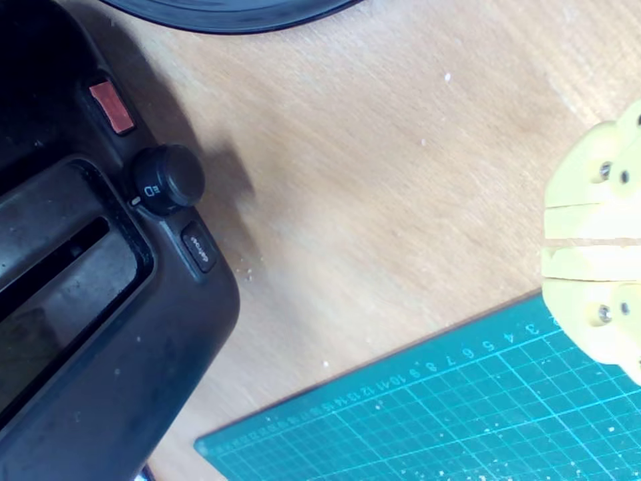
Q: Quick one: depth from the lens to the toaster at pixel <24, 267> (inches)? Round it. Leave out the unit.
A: 8
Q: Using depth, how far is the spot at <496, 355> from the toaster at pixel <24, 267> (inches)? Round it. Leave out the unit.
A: 11
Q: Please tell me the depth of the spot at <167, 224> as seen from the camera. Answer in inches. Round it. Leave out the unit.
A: 10
